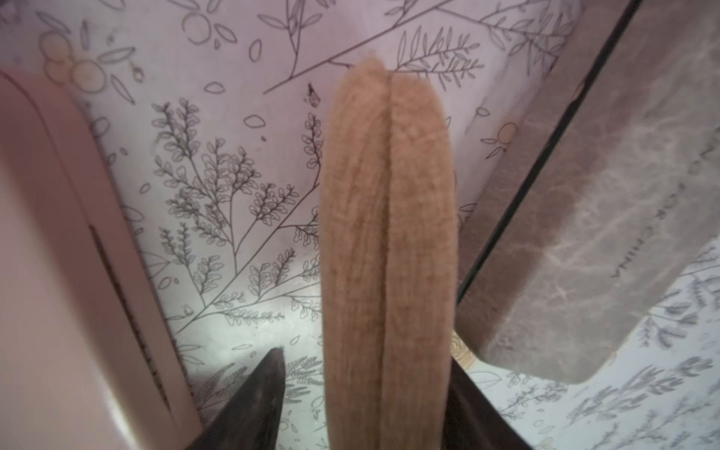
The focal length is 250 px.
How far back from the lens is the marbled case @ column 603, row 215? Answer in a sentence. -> The z-distance from the camera to the marbled case @ column 603, row 215 is 81 mm.
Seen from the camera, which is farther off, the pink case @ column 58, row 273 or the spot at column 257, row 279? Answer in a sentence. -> In terms of distance to the camera, between the pink case @ column 58, row 273 and the spot at column 257, row 279 the larger belongs to the spot at column 257, row 279.
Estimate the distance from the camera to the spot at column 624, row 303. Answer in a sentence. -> The depth at the spot at column 624, row 303 is 96 mm.
